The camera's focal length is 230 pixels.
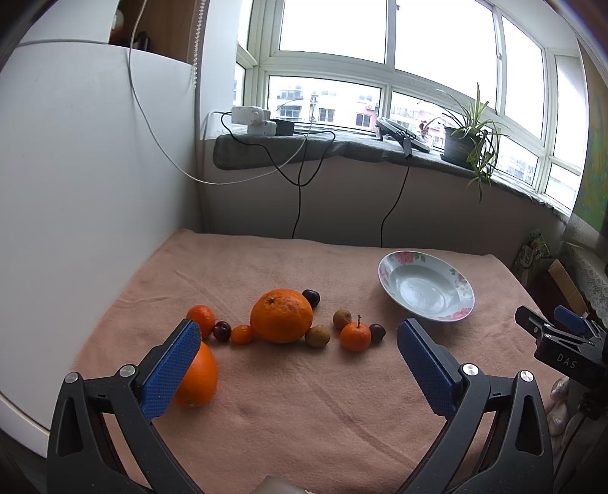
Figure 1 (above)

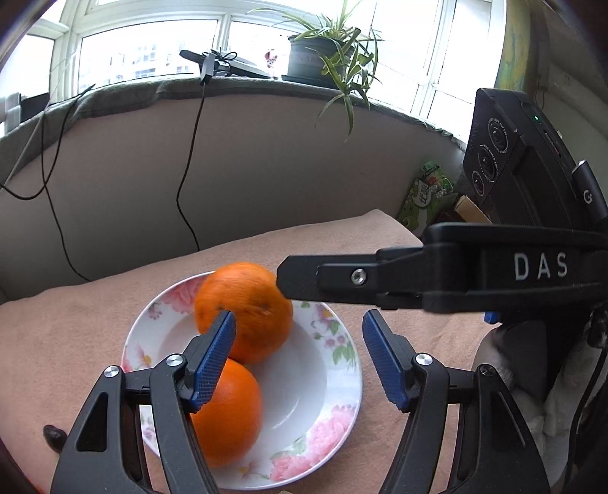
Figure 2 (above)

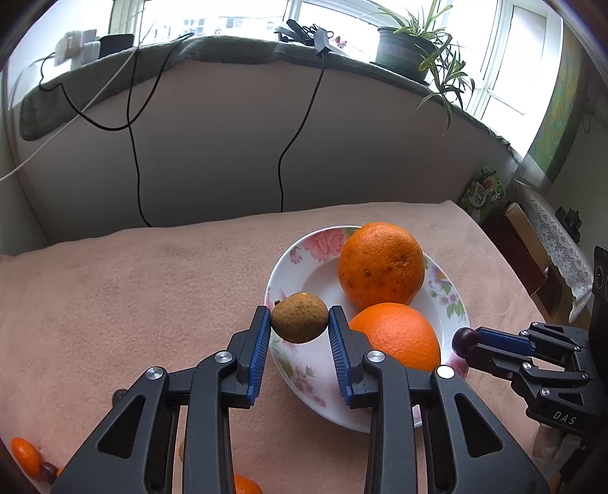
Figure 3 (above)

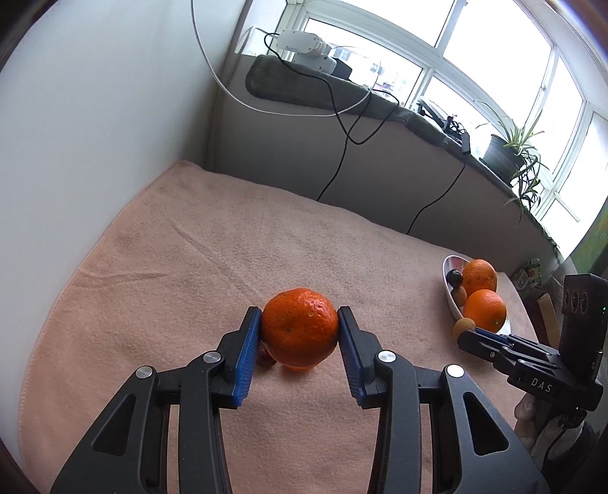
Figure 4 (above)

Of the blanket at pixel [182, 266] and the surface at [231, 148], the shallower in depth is the blanket at pixel [182, 266].
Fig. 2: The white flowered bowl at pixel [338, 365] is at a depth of 6 inches.
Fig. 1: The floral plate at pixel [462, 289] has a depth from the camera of 13 inches.
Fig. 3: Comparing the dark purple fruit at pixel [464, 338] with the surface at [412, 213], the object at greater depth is the surface at [412, 213].
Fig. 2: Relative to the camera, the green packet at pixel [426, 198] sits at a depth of 27 inches.
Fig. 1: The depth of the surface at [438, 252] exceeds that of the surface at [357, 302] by 5 inches.
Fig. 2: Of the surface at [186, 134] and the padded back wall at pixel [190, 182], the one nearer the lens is the surface at [186, 134].
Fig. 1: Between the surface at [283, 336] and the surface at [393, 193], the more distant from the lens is the surface at [393, 193].
